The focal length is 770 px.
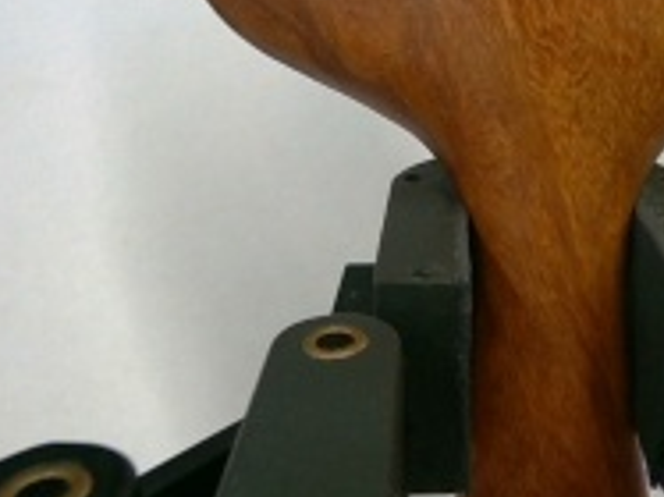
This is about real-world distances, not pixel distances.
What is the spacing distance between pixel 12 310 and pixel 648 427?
0.178 metres

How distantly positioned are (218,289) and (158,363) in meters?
0.024

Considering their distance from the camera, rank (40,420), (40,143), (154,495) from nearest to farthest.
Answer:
(154,495)
(40,420)
(40,143)

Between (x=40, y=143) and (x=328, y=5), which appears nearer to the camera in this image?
(x=328, y=5)

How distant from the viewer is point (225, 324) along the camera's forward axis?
20.4 centimetres

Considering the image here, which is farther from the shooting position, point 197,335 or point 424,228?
point 197,335

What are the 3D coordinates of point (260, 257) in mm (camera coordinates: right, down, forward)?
(-18, 2, 217)

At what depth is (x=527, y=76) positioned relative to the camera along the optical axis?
8.7 centimetres

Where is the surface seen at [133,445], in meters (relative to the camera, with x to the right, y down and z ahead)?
(-0.043, 0.044, 0.186)

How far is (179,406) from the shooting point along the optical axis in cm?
19.1

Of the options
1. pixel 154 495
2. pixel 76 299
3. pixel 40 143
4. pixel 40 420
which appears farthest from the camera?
pixel 40 143

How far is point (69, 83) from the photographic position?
276 millimetres

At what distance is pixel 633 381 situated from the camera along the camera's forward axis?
0.086 m

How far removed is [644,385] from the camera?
8.2 centimetres

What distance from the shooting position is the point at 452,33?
0.088 meters

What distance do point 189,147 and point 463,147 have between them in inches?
6.65

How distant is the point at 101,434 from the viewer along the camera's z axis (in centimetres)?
18.9

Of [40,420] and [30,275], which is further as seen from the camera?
[30,275]

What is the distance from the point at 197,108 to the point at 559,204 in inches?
7.48

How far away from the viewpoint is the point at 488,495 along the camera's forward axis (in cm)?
8.9

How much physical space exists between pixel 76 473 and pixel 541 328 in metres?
0.049

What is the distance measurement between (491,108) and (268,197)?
147 mm

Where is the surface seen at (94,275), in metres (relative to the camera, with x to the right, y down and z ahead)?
(-0.061, 0.007, 0.221)
